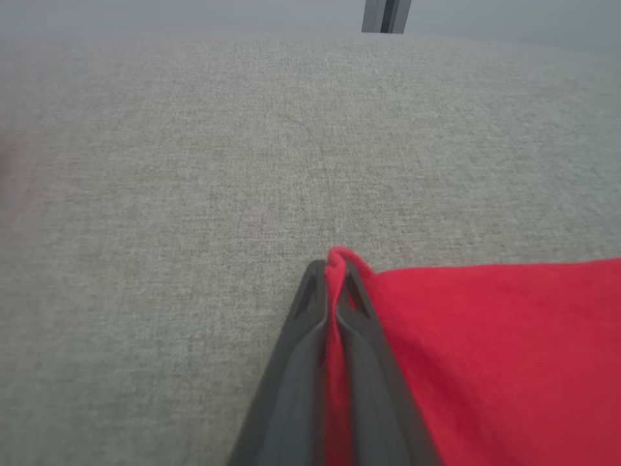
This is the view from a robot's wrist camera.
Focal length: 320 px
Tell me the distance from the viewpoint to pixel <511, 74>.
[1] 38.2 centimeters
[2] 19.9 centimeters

[2]

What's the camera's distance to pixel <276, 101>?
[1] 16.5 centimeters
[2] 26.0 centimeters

[1]

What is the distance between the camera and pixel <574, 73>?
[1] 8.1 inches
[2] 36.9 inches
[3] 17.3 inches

[1]

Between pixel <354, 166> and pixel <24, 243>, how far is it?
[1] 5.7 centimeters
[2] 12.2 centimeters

[2]

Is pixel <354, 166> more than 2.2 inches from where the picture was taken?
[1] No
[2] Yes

[2]

